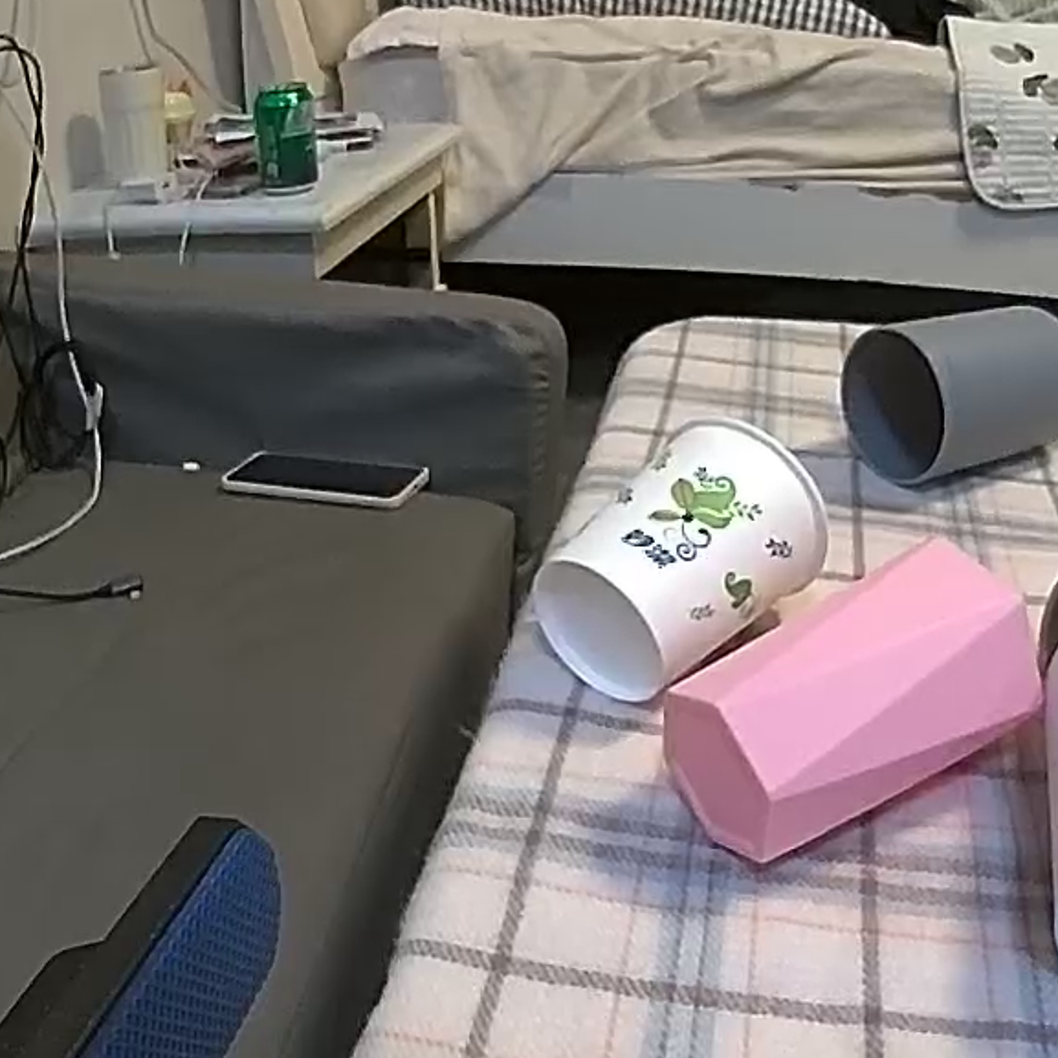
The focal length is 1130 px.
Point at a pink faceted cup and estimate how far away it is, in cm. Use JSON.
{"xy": [849, 699], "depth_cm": 28.9}
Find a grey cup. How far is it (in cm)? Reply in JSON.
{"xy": [959, 387], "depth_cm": 46.6}
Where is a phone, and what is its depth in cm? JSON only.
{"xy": [321, 472], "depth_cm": 89.0}
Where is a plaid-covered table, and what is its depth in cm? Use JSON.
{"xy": [833, 1025], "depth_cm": 25.3}
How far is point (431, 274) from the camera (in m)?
1.518
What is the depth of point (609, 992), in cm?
25.9
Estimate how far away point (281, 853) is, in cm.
55.4
